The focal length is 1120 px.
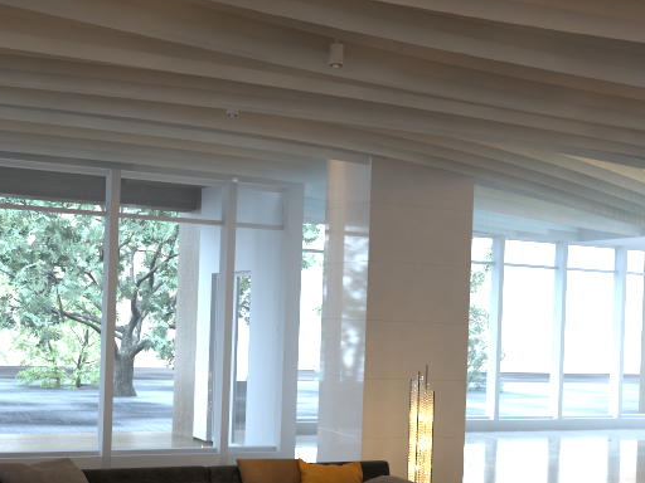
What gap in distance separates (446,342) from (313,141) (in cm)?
292

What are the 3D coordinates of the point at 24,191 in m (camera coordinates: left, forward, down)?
(3.30, 13.23, -0.53)

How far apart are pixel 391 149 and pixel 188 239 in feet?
11.9

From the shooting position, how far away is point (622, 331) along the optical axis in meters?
20.7

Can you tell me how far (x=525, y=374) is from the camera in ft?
65.9

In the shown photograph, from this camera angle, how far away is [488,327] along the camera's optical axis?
65.1 ft

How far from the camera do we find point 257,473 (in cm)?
939

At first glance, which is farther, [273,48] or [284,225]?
[284,225]

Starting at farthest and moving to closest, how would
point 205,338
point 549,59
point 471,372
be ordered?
1. point 471,372
2. point 205,338
3. point 549,59

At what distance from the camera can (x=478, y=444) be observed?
1715cm

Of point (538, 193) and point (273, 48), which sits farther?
point (538, 193)

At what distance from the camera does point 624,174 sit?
45.4 feet

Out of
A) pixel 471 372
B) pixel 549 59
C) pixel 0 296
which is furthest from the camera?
pixel 471 372

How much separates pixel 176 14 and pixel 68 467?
3959mm

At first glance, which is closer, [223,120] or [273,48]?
[273,48]

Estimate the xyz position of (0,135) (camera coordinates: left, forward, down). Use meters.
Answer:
(3.25, 12.17, -1.06)

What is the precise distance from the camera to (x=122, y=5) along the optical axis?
668cm

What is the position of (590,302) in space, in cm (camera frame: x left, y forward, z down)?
(-504, 2069, 113)

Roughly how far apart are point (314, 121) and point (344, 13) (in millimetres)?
4021

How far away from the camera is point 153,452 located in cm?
1352

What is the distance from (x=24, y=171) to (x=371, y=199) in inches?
160

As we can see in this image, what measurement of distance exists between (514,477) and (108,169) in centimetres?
603

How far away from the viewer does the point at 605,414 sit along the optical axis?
2070cm
